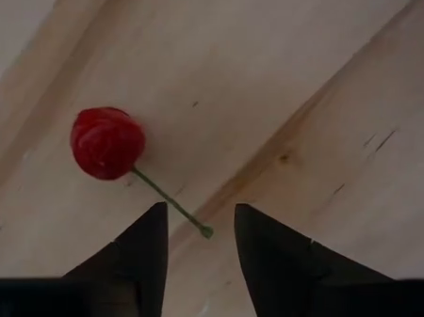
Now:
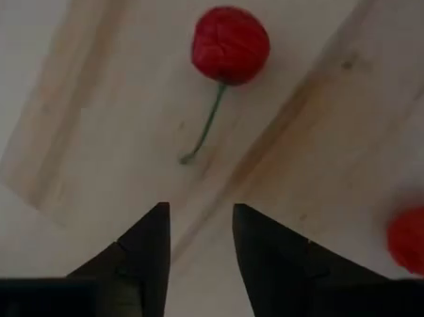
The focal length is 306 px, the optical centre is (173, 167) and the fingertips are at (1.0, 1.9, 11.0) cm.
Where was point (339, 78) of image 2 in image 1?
[277, 167]
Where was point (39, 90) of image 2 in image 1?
out of view
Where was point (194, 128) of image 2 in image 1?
[141, 188]
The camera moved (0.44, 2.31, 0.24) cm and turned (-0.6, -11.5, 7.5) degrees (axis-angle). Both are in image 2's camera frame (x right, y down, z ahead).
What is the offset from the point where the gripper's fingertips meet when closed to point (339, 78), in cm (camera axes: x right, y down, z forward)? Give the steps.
Match in image 1: (277, 167)
Lens distortion: small
Corrected for the turn = (277, 167) rotated by (0.6, 11.5, -7.5) degrees = (350, 144)
Disparity in y = 144 - 78 = 66 px
Pixels from centre = 144 - 167 = -23 px
Depth = (focal length * move down - pixels from centre * move ahead) / disparity = (306 * 2.31 - (-23) * 0.24) / 66 = (706.86 - (-5.52)) / 66 = 712.38 / 66 = 10.8 cm
Right of the camera = (x - centre x) * depth / focal length = (339 - 173) * 10.8 / 306 = 5.9 cm
Down from the camera = (y - centre y) * depth / focal length = (78 - 167) * 10.8 / 306 = -3.1 cm
From the fingertips = (right, down, depth) - fingertips = (5.9, -3.1, 10.8) - (1.0, 1.9, 11.0) = (4.9, -5.0, -0.2) cm
If I closed now, would that point be between the fingertips? no
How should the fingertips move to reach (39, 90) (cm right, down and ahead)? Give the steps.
Match in image 1: out of view, so can't triangulate
Depth by eye ~ 13.4 cm
Right of the camera = (x - centre x) * depth / focal length = (39 - 173) * 13.4 / 306 = -5.9 cm
Down from the camera = (y - centre y) * depth / focal length = (90 - 167) * 13.4 / 306 = -3.4 cm
From the fingertips = (right, down, depth) - fingertips = (-5.9, -3.4, 13.4) - (1.0, 1.9, 11.0) = (-6.9, -5.3, 2.4) cm
If I closed now, would that point be between the fingertips? no
